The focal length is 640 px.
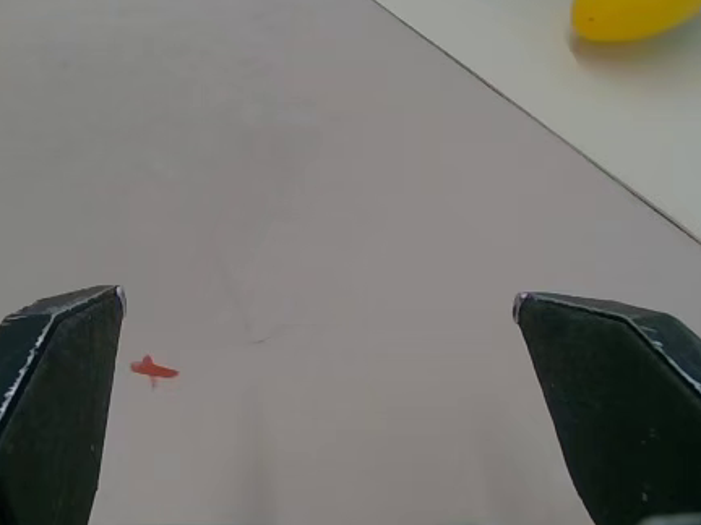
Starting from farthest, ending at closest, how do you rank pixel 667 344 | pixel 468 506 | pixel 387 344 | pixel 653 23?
pixel 653 23
pixel 387 344
pixel 468 506
pixel 667 344

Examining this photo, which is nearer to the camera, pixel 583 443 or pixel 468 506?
pixel 583 443

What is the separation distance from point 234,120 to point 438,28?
0.137m

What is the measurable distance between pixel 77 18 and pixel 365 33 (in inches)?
6.03

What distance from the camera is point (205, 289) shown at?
0.237 metres

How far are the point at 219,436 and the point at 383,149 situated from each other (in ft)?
0.504

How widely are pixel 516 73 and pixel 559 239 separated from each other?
0.110 meters

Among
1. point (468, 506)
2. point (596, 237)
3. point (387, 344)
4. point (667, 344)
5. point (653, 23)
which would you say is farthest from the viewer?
point (653, 23)

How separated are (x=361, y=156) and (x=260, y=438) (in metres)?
0.140

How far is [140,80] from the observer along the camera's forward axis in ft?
0.990

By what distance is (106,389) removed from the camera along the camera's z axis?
9.0cm

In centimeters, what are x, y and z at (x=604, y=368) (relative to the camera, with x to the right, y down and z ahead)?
(3.1, 1.3, 8.3)

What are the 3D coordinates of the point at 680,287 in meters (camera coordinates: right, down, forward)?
(0.132, 0.010, 0.275)

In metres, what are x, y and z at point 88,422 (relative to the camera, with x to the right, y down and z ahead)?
(-0.034, 0.021, 0.079)

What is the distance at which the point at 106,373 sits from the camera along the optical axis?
0.296 feet

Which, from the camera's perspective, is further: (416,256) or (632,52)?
(632,52)

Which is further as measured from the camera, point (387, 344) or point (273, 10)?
point (273, 10)

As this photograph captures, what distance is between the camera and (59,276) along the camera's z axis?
23.0 centimetres

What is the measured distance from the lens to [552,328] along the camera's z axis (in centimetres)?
9.6

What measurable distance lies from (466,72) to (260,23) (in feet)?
0.366

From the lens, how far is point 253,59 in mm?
323

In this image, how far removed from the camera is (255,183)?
0.273m

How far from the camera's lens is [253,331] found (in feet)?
0.752
